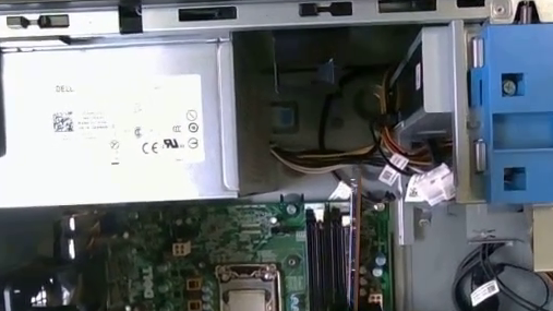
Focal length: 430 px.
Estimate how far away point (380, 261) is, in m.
0.35
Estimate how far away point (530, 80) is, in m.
0.20
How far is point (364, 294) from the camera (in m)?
0.35
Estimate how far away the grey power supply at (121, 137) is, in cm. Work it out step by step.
True size ~ 7.7 cm
Endpoints: (118, 45), (124, 202)
Size in pixels = sqrt((124 - 118)**2 + (202 - 45)**2) = 157 px
Distance from the camera = focal length * true size / size in pixels = 430 * 7.7 / 157 = 21.1 cm
